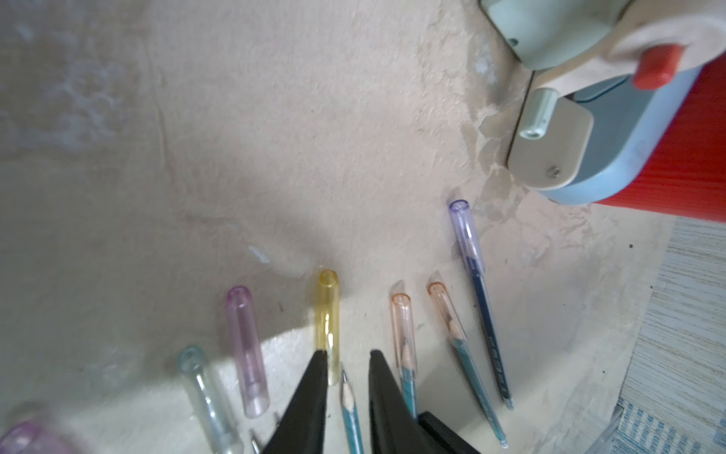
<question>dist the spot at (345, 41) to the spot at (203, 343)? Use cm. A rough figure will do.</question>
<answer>Estimated: 11 cm.</answer>
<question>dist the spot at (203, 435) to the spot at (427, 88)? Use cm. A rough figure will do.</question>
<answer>Estimated: 16 cm.</answer>
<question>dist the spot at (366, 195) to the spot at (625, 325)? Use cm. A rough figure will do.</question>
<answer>Estimated: 51 cm.</answer>
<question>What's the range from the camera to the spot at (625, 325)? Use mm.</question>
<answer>Maybe 378 mm.</answer>
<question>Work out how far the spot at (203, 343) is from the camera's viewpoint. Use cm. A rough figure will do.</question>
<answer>The camera is 9 cm from the spot at (203, 343).</answer>
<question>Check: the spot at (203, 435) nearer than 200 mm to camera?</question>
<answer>Yes</answer>
